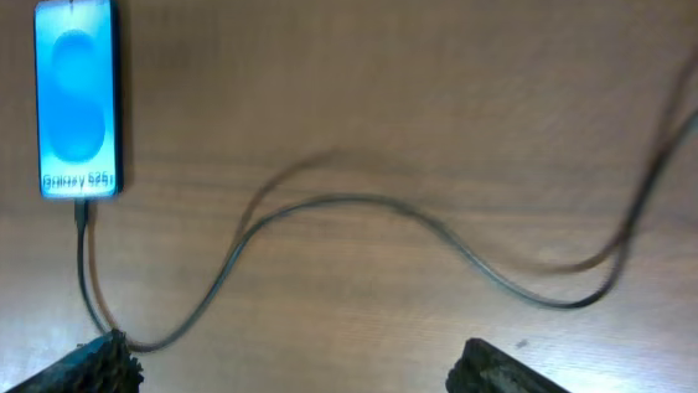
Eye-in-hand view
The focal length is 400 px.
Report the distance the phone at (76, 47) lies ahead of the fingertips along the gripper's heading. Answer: 10.8 in
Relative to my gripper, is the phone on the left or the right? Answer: left
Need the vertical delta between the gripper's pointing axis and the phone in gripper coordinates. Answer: 2.2 in up
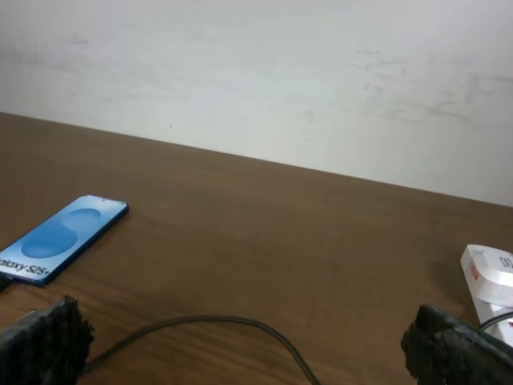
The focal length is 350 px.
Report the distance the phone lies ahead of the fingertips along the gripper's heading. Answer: 8.7 in
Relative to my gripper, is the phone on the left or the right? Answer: left
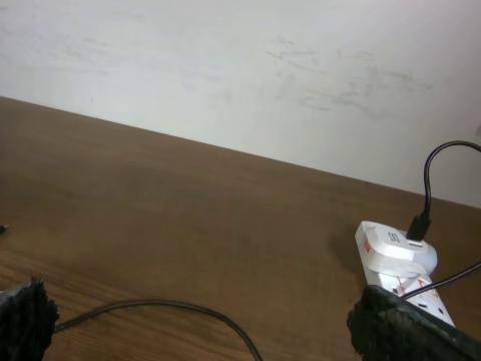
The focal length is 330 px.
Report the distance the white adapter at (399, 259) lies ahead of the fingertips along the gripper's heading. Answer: 7.7 in
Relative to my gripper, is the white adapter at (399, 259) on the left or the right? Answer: right
